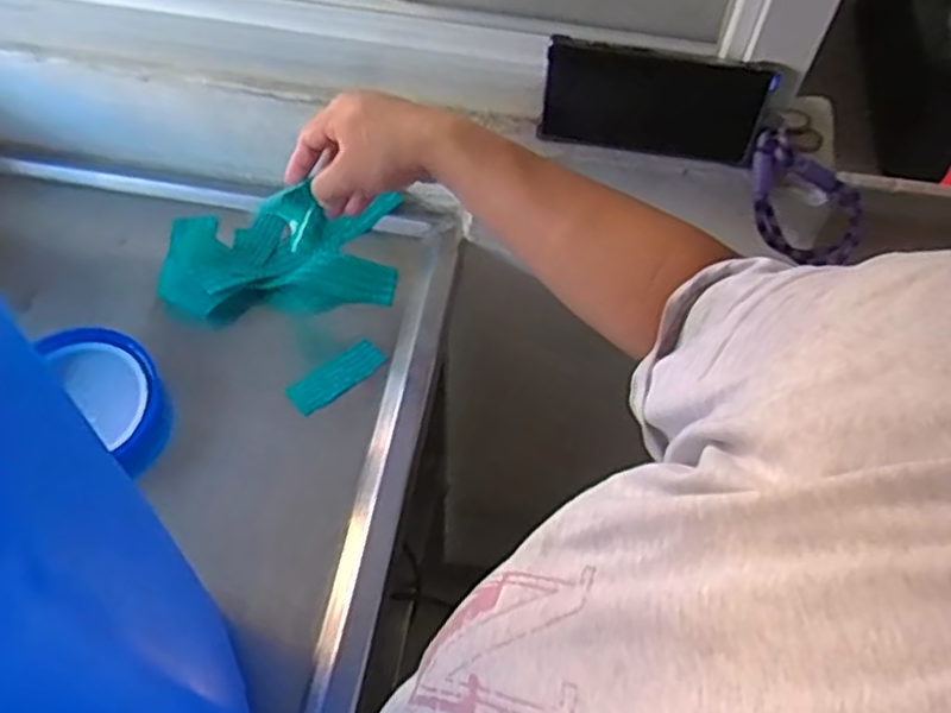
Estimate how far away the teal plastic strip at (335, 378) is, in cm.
66.2
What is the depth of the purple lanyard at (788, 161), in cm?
63.7
